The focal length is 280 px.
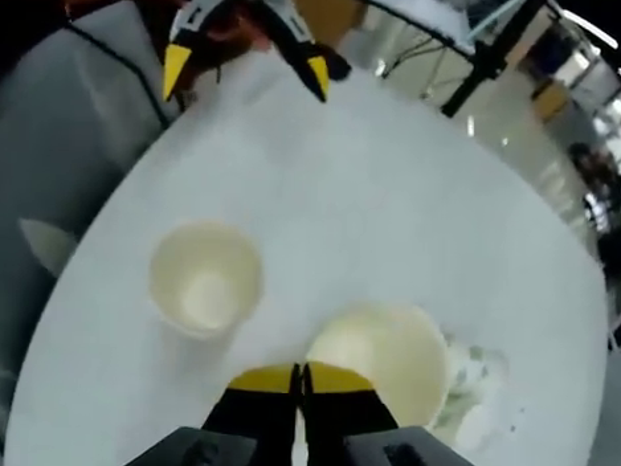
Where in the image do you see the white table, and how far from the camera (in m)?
(391, 221), 0.326 m

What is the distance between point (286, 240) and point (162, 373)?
173 mm

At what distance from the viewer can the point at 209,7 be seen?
19.3 centimetres

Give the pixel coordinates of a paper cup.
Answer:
(379, 363)

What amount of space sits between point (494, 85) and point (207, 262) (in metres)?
4.327

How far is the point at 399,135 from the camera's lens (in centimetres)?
40.1

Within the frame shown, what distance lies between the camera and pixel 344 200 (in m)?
0.317

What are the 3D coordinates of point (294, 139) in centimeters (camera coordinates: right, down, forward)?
(-1.9, -11.5, 33.4)

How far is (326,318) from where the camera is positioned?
10.07 inches

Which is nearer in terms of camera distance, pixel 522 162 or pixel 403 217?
pixel 403 217

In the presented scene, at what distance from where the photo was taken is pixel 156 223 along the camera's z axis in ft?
0.798

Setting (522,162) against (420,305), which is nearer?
(420,305)

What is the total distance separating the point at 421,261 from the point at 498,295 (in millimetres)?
155

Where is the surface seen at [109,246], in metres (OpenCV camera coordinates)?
(-0.191, 0.012, 0.219)

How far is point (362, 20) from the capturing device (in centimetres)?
147.8

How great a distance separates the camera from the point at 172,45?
0.184m

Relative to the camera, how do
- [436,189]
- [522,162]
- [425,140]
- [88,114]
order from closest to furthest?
[88,114] < [436,189] < [425,140] < [522,162]

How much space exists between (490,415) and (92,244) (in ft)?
1.327

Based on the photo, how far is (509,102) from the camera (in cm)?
284.6
